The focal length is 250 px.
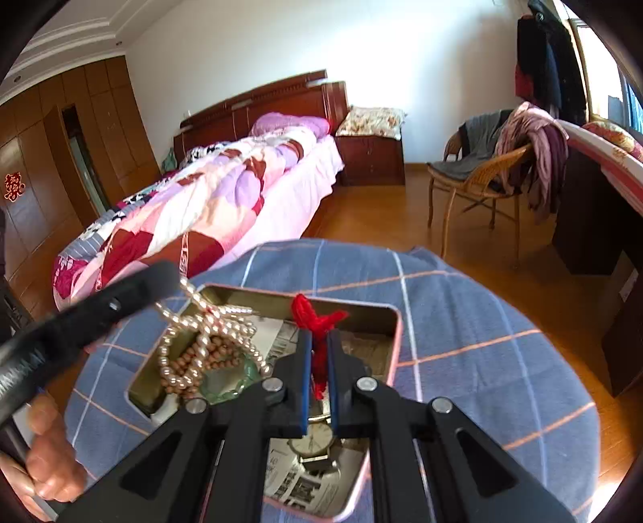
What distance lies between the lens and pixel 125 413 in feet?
0.571

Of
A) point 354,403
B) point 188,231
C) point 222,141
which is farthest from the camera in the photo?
point 222,141

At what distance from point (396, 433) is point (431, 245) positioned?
132.5cm

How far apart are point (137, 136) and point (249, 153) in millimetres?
2820

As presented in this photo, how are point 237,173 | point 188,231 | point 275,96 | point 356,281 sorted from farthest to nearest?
point 275,96, point 237,173, point 188,231, point 356,281

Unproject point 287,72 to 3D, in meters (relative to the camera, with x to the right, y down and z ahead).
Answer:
(-0.242, -1.867, 1.707)

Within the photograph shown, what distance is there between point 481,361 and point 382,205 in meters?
1.629

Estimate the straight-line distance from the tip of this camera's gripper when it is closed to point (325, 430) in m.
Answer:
0.069

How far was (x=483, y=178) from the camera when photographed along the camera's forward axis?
27.45 inches

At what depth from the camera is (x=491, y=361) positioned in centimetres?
14.7

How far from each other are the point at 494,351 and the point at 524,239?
1.435m

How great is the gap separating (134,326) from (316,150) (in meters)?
1.524

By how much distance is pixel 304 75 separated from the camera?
1.624 meters

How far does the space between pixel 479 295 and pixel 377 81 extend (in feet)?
7.232

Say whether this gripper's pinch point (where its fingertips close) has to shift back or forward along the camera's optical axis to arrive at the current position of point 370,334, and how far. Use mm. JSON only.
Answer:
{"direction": "forward", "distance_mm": 71}

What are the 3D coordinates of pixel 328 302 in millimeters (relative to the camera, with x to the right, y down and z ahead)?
(11, 22, 189)

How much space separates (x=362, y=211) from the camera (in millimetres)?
1643

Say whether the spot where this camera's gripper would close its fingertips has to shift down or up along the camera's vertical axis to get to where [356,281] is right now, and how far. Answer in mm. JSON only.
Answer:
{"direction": "up", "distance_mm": 30}

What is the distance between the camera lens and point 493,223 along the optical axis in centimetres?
116.4

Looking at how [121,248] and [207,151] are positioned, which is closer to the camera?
[121,248]

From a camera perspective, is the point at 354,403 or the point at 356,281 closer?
the point at 354,403

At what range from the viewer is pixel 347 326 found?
20.5 cm

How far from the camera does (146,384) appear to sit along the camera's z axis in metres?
0.167

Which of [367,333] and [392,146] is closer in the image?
[367,333]

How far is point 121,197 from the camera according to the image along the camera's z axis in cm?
228.5

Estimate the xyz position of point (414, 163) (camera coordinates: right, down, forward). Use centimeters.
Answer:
(93.1, -102.3, 198.7)

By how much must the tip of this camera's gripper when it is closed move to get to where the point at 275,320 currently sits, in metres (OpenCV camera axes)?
(-0.039, 0.009, 0.110)
